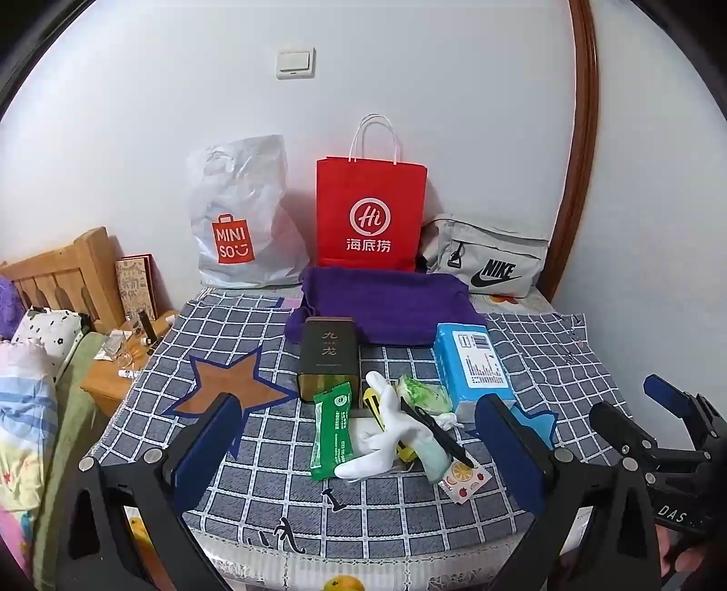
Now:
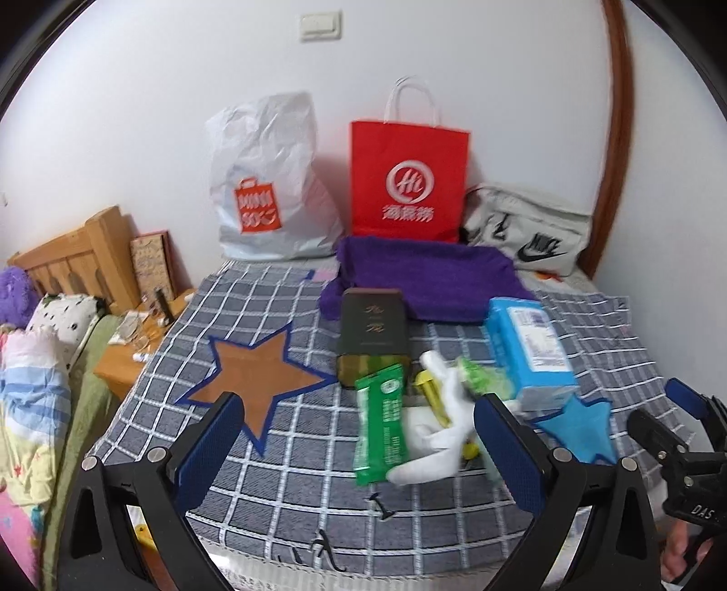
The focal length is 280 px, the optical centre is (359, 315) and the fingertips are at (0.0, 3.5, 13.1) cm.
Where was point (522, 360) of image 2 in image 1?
[461, 378]
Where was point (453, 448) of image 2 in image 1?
[384, 449]
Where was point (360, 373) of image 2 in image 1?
[317, 390]
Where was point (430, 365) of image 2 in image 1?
[373, 383]
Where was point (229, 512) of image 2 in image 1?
[208, 503]
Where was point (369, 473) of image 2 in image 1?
[322, 471]
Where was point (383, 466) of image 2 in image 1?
[333, 465]
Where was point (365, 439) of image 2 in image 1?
[319, 444]
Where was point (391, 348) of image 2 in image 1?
[343, 369]
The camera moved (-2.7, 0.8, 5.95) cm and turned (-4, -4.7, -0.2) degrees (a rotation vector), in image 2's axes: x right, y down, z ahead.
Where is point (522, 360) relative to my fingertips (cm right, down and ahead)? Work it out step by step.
In image 1: (461, 378)
Lens distortion: too large to triangulate
Depth ≈ 28.4 cm
Right of the camera ≈ 19.1 cm
Down from the camera ≈ 5.2 cm
From the fingertips = (right, down, depth) − fingertips = (19.1, 5.2, 28.4) − (0.0, 3.5, 13.1) = (19.1, 1.7, 15.3) cm
Between the fingers? no
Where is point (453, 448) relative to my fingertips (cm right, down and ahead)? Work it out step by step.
In image 1: (384, 449)
Lens distortion: too large to triangulate
Depth ≈ 18.5 cm
Right of the camera ≈ 7.1 cm
Down from the camera ≈ 9.9 cm
From the fingertips = (right, down, depth) − fingertips = (7.1, 9.9, 18.5) − (0.0, 3.5, 13.1) = (7.1, 6.4, 5.4) cm
Between the fingers? no
